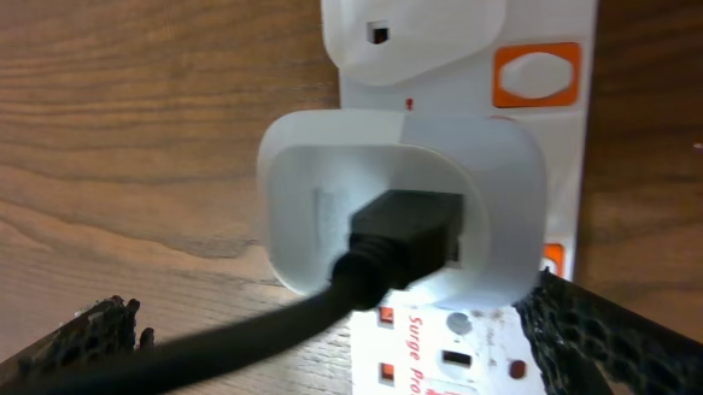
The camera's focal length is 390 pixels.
**How far do the fingertips need to slide left or right to match up with the orange rocker switch at (539, 76)? Tell me briefly.**
From here, 2.3in to the right.

**Work out how far left or right the white adapter at (503, 202) is from the claw. Tell me briefly.**
1.5in to the right or so.

**How much approach distance remains between the fingertips and the orange rocker switch at (539, 76)? Tell me briefly.**
The orange rocker switch at (539, 76) is 1.2in ahead.

